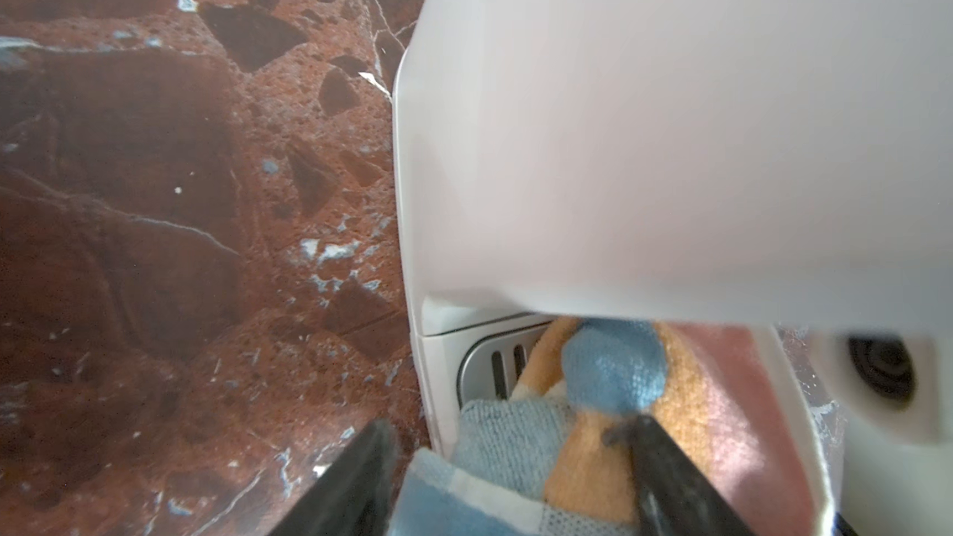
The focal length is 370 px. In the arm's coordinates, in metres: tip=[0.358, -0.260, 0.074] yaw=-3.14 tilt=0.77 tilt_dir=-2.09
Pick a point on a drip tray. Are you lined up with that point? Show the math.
Drip tray: at (488, 361)
Going straight down, the gripper lands at: (511, 436)
Error right in the picture ≈ 0.016 m (as if seen from straight overhead; perspective puts the point's pixel left of the landing spot)
Error up in the picture ≈ 0.009 m
Picture right, in the arm's axes = (cos(yaw), sin(yaw)) = (cos(-3.14), sin(-3.14)) = (-1.000, -0.002)
Picture up, in the arm's axes = (-sin(yaw), cos(yaw)) = (0.002, -1.000)
Move = error right * picture right + error up * picture up = 0.016 * (-1.000, -0.002) + 0.009 * (0.002, -1.000) = (-0.016, -0.009) m
New position = tip + move = (0.358, -0.260) + (-0.016, -0.009) = (0.342, -0.269) m
Length of the move = sqrt((-0.016)^2 + (-0.009)^2) = 0.018 m
Lined up (within 0.02 m)? 0.018 < 0.02, so yes
